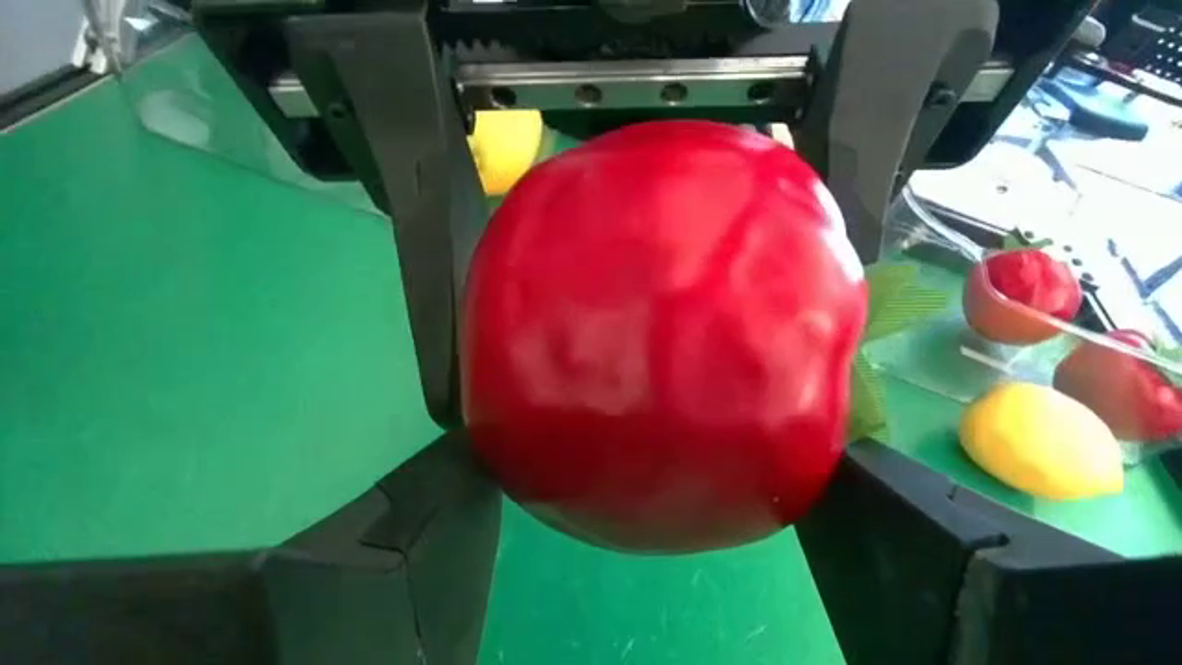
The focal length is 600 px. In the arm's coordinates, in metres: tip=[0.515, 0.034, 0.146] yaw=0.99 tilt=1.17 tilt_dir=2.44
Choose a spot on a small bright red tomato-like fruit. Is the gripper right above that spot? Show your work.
Small bright red tomato-like fruit: pixel (667, 285)
Going straight down, the gripper lands at: (663, 432)
Error right in the image ≈ -0.015 m
Error up in the image ≈ -0.010 m, after correcting for the viewing angle (in raw pixels, the point is above the landing spot)
Image right, in the arm's axes = (cos(yaw), sin(yaw)) = (cos(0.99), sin(0.99)) = (0.549, 0.836)
Image up, in the arm's axes = (-sin(yaw), cos(yaw)) = (-0.836, 0.549)
Move = error right × image right + error up × image up = -0.015 × (0.549, 0.836) + (-0.010) × (-0.836, 0.549) = (0.000, -0.018) m
New position = tip + move = (0.515, 0.034) + (0.000, -0.018) = (0.515, 0.016) m
Length of the move = √(0.000² + (-0.018)²) = 0.018 m
Lined up (within 0.02 m)? 0.018 < 0.02, so yes
